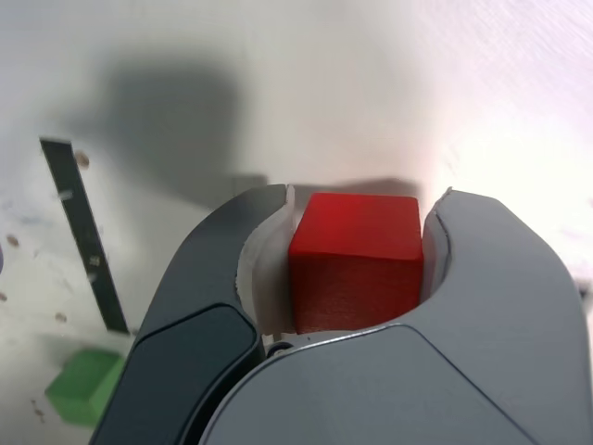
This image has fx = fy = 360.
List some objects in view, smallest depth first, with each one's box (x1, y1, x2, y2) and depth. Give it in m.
black tape strip: [41, 139, 129, 333]; 0.198 m
green cube: [45, 350, 125, 426]; 0.257 m

